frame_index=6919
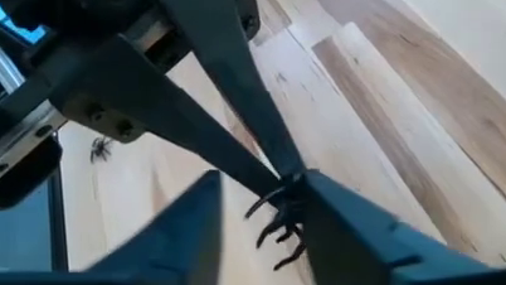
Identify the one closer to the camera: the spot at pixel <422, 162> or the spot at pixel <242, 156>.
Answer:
The spot at pixel <242, 156>.
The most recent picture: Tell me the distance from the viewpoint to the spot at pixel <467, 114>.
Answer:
30.0 centimetres.
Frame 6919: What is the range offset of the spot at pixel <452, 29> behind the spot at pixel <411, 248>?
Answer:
26.3 centimetres.
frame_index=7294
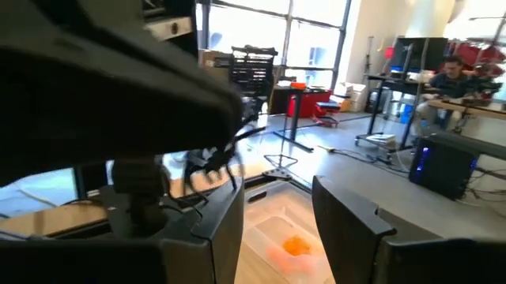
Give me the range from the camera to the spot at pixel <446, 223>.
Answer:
211.4 centimetres.
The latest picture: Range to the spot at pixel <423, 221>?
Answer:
210.7 centimetres.
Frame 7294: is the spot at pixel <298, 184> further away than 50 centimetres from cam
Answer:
Yes.
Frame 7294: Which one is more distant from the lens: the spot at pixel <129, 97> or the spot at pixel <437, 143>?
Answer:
The spot at pixel <437, 143>.
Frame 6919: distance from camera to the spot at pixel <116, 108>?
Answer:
11.9 centimetres.
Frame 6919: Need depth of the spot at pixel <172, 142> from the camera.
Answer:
12.2 centimetres.
